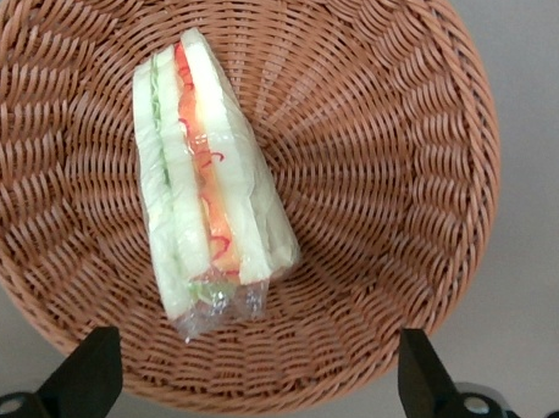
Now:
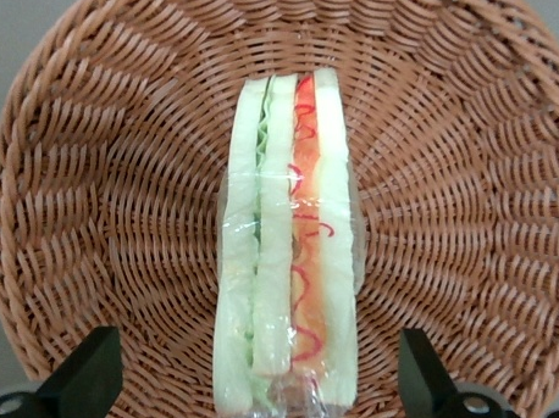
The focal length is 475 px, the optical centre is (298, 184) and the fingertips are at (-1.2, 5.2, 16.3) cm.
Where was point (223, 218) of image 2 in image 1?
[141, 179]
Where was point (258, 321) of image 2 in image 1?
[180, 243]
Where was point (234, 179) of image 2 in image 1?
[141, 148]
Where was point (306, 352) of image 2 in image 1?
[220, 251]
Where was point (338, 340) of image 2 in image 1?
[243, 234]
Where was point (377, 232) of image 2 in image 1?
[306, 165]
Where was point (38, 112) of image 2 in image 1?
out of view
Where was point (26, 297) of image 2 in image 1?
[24, 273]
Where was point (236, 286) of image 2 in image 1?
[158, 225]
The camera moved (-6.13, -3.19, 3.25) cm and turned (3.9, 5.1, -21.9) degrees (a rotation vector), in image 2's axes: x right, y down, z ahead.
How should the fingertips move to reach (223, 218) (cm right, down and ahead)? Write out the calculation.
Match in image 1: (141, 179)
Lens distortion: small
Without the rotation = (141, 179) rotated by (-3.9, -5.1, 21.9) degrees = (102, 143)
Parallax in x = 102 - 223 = -121 px
Pixels from centre = 102 - 298 = -196 px
Depth = (focal length · move right - pixels from centre · move ahead) / parallax = (475 · (-6.13) - (-196) · 3.25) / (-121) = (-2911.75 - (-637)) / (-121) = -2274.75 / (-121) = 18.8 cm
Right of the camera = (x - centre x) · depth / focal length = (223 - 298) · 18.8 / 475 = -3.0 cm
Down from the camera = (y - centre y) · depth / focal length = (218 - 184) · 18.8 / 475 = 1.3 cm
From the fingertips = (right, down, depth) - fingertips = (-3.0, 1.3, 18.8) - (-1.2, 5.2, 16.3) = (-1.8, -3.9, 2.5) cm
Would the fingertips close on that exact spot? no
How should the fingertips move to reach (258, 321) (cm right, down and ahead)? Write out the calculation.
Match in image 1: (180, 243)
Lens distortion: small
Without the rotation = (180, 243) rotated by (-3.9, -5.1, 21.9) degrees = (113, 219)
Parallax in x = 113 - 258 = -145 px
Pixels from centre = 113 - 298 = -185 px
Depth = (focal length · move right - pixels from centre · move ahead) / parallax = (475 · (-6.13) - (-185) · 3.25) / (-145) = (-2911.75 - (-601.25)) / (-145) = -2310.5 / (-145) = 15.9 cm
Right of the camera = (x - centre x) · depth / focal length = (258 - 298) · 15.9 / 475 = -1.3 cm
Down from the camera = (y - centre y) · depth / focal length = (321 - 184) · 15.9 / 475 = 4.6 cm
From the fingertips = (right, down, depth) - fingertips = (-1.3, 4.6, 15.9) - (-1.2, 5.2, 16.3) = (-0.1, -0.6, -0.4) cm
Would the fingertips close on that exact spot? yes
